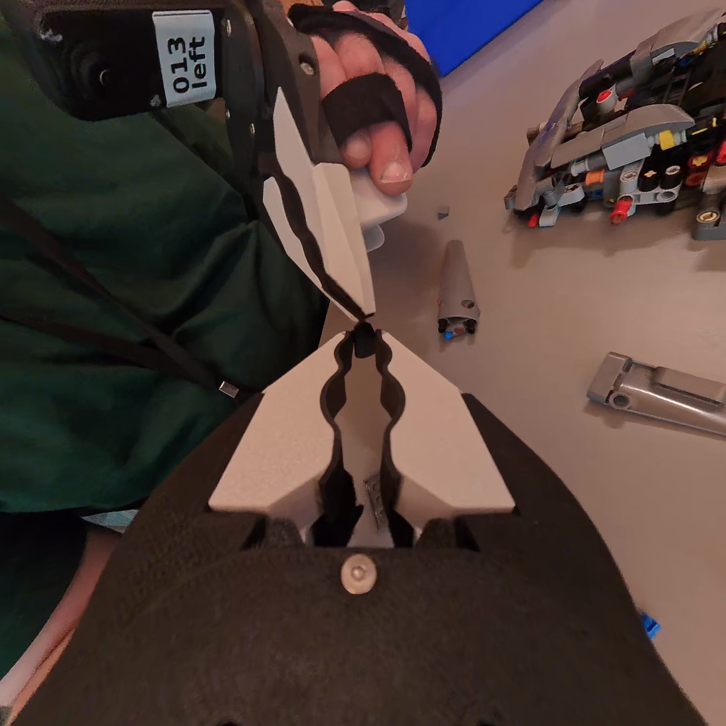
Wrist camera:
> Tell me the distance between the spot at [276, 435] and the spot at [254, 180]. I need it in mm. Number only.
173
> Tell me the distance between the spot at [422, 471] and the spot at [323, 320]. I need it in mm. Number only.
266
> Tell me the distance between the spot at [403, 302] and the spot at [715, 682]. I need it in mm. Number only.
230
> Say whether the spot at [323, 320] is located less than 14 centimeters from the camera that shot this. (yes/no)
No
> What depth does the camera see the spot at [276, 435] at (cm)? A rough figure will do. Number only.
8
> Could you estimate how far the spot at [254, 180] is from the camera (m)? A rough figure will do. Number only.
0.18
